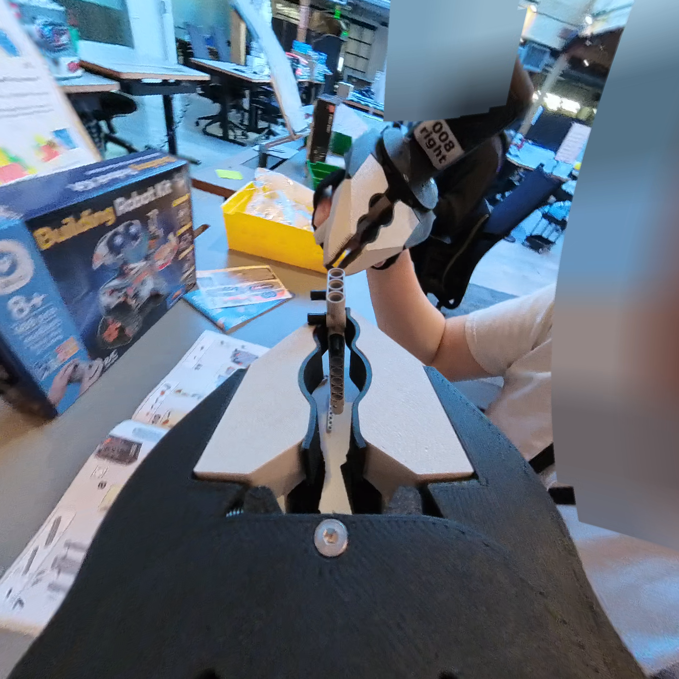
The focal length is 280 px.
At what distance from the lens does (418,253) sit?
1.304 m

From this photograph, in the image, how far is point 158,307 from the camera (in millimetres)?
475

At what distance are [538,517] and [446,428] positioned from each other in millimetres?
24

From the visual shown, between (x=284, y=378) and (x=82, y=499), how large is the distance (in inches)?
13.61

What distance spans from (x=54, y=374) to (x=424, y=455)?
42.4 cm

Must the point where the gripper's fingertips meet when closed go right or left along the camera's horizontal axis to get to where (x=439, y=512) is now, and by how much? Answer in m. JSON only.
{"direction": "right", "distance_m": 0.021}

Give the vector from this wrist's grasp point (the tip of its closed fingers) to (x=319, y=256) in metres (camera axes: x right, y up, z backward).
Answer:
(-0.047, 0.186, -0.533)

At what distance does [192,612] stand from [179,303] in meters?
0.569

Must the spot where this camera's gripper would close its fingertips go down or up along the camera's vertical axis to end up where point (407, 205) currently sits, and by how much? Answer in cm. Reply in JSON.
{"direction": "up", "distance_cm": 9.5}

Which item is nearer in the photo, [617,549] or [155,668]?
[155,668]

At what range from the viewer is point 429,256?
1.275 meters

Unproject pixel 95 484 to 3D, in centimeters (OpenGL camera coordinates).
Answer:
(-25.4, -15.1, -29.6)

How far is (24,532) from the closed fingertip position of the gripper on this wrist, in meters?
0.374

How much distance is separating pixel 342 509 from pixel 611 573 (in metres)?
0.269

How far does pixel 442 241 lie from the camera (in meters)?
1.191

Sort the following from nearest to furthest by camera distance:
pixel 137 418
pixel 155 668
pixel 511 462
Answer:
pixel 155 668
pixel 511 462
pixel 137 418

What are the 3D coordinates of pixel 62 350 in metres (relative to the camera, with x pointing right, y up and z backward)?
(-0.311, -0.013, -0.319)

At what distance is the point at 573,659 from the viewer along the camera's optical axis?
1.50 inches

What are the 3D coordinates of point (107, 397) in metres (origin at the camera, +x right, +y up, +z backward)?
(-0.307, -0.077, -0.377)

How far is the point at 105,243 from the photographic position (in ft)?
1.077

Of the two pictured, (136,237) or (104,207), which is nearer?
(104,207)

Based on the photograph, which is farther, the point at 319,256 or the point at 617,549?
the point at 319,256

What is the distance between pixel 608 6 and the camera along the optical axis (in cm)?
451.7

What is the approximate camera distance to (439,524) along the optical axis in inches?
2.04

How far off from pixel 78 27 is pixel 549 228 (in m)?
6.879

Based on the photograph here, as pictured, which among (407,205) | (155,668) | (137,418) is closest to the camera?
(155,668)

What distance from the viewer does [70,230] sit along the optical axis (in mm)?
285
